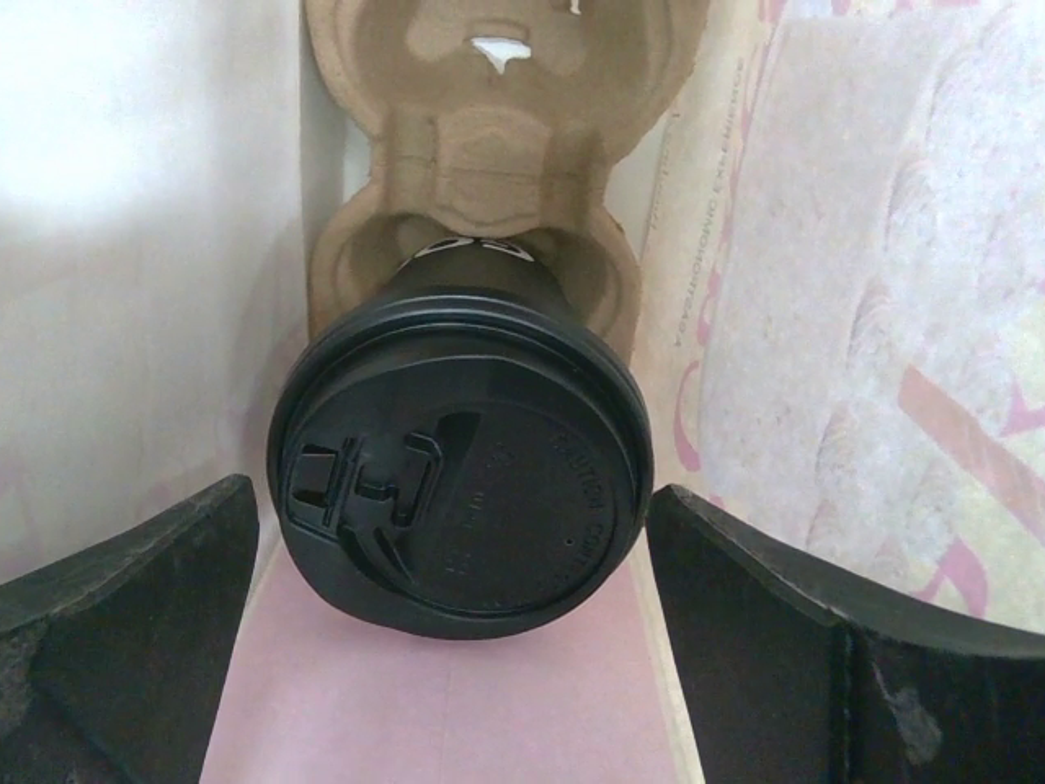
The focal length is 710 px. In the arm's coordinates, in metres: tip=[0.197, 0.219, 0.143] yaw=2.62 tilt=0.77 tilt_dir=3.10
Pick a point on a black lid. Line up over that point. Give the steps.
Black lid: at (459, 428)
Where the gripper would land: (449, 486)
Gap right in the image ≈ -0.003 m
Gap up in the image ≈ 0.020 m
Image right, in the arm's axes = (cos(yaw), sin(yaw)) = (cos(2.62), sin(2.62)) = (-0.867, 0.498)
Image up, in the arm's axes = (-sin(yaw), cos(yaw)) = (-0.498, -0.867)
Move = gap right × image right + gap up × image up = -0.003 × (-0.867, 0.498) + 0.020 × (-0.498, -0.867) = (-0.007, -0.019) m
Target = tip + move = (0.197, 0.219) + (-0.007, -0.019) = (0.190, 0.200) m
Length of the move = √((-0.007)² + (-0.019)²) = 0.02025 m
Already lined up (within 0.02 m)? 0.02025 ≥ 0.02, so no
